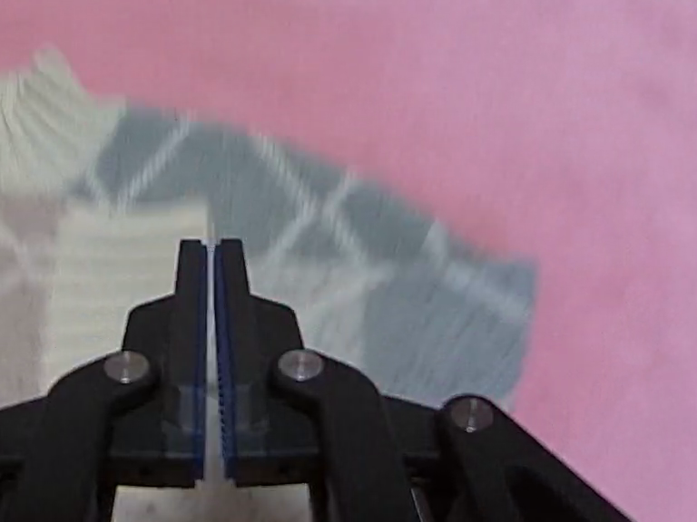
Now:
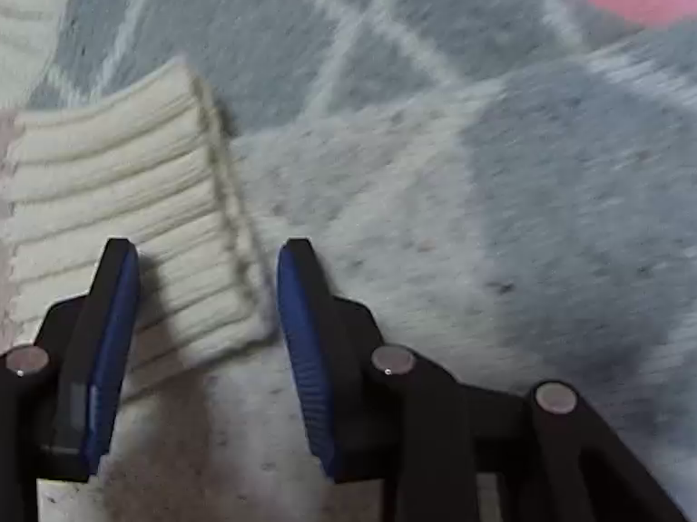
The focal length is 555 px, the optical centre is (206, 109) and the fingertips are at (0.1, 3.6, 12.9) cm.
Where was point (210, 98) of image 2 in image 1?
[211, 231]
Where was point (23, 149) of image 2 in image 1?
[69, 226]
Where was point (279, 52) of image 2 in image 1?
[260, 212]
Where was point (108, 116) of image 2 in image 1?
[140, 223]
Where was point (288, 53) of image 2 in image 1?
[266, 215]
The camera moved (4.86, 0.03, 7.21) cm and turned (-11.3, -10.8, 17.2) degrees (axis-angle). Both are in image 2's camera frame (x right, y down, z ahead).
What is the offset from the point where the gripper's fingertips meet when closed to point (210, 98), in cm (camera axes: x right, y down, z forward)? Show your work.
In image 1: (211, 231)
Lens distortion: small
Corrected for the turn = (211, 231) rotated by (11.3, 10.8, -17.2) degrees = (334, 100)
Disparity in x = 334 - 210 = 124 px
Pixels from centre = 334 - 206 = 128 px
Depth = (focal length * move right - pixels from centre * move ahead) / disparity = (555 * 4.86 - 128 * 7.21) / 124 = (2697.3 - 922.88) / 124 = 1774.42 / 124 = 14.3 cm
Right of the camera = (x - centre x) * depth / focal length = (210 - 206) * 14.3 / 555 = 0.1 cm
Down from the camera = (y - centre y) * depth / focal length = (98 - 109) * 14.3 / 555 = -0.3 cm
Offset = (right, down, depth) - fingertips = (0.1, -0.3, 14.3) - (0.1, 3.6, 12.9) = (0.0, -3.9, 1.4) cm
Is that point where the fingertips would close? no
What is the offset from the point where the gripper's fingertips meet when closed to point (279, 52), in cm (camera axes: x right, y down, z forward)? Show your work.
In image 1: (260, 212)
Lens distortion: small
Corrected for the turn = (260, 212) rotated by (11.3, 10.8, -17.2) degrees = (379, 68)
Disparity in x = 379 - 279 = 100 px
Pixels from centre = 379 - 206 = 173 px
Depth = (focal length * move right - pixels from centre * move ahead) / disparity = (555 * 4.86 - 173 * 7.21) / 100 = (2697.3 - 1247.33) / 100 = 1449.97 / 100 = 14.5 cm
Right of the camera = (x - centre x) * depth / focal length = (279 - 206) * 14.5 / 555 = 1.9 cm
Down from the camera = (y - centre y) * depth / focal length = (52 - 109) * 14.5 / 555 = -1.5 cm
Offset = (right, down, depth) - fingertips = (1.9, -1.5, 14.5) - (0.1, 3.6, 12.9) = (1.8, -5.1, 1.6) cm
Is that point where the fingertips would close? no
